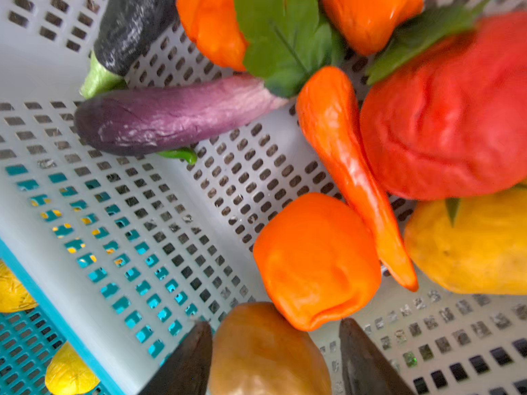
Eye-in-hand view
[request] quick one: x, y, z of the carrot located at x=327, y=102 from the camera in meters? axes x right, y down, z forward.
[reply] (0.027, -0.048, 0.118)
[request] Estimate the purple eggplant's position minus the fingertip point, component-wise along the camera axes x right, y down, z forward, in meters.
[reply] (-0.082, -0.098, 0.049)
